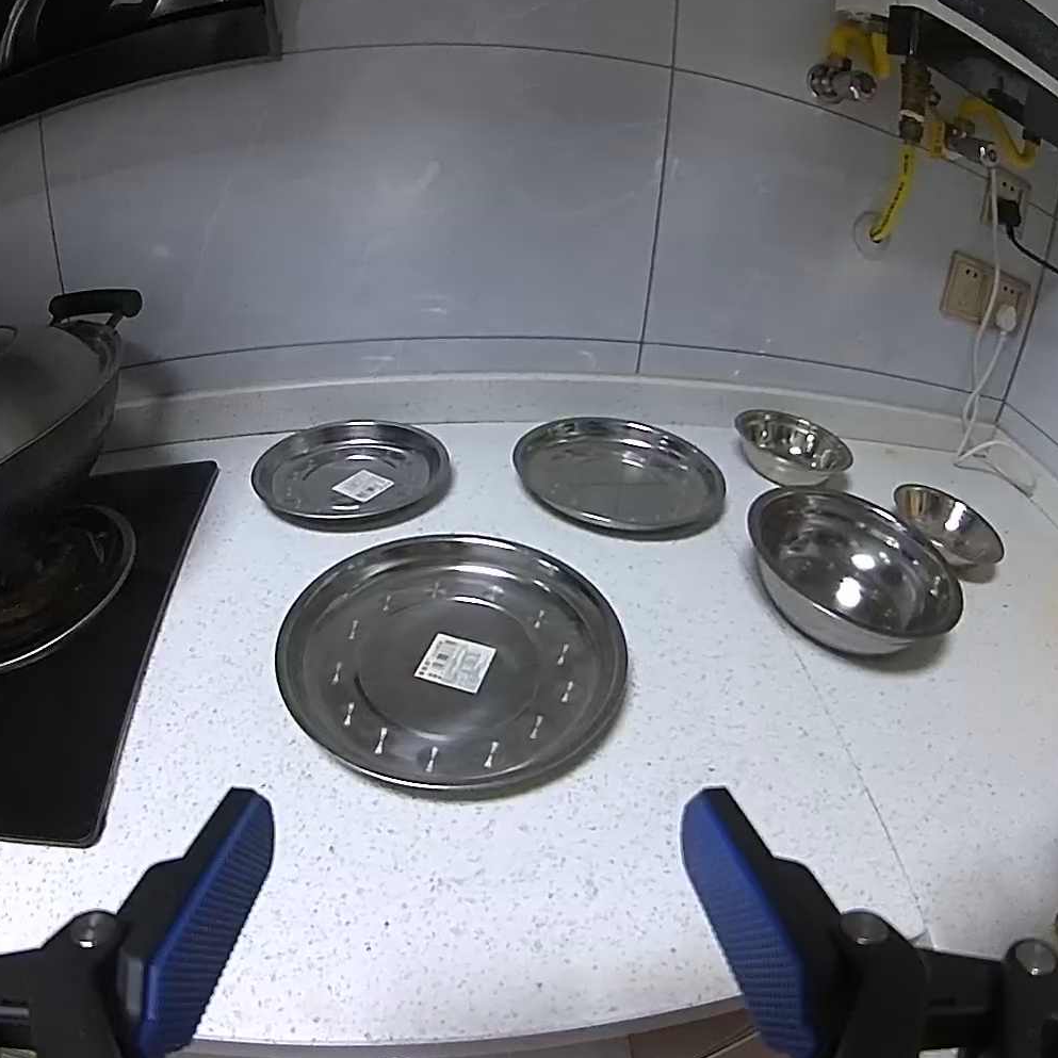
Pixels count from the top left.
> Set the gripper width for the labelled steel plate at (444, 663): how wide is it?
I'd estimate 20.5 cm.
> the depth at the medium steel bowl at (847, 571)?
About 46.9 cm from the camera.
> Depth estimate for the small bowl at (787, 451), please.
Depth: 59.9 cm.
> What's the range from the camera to the labelled steel plate at (444, 663)?
39.2 cm from the camera.
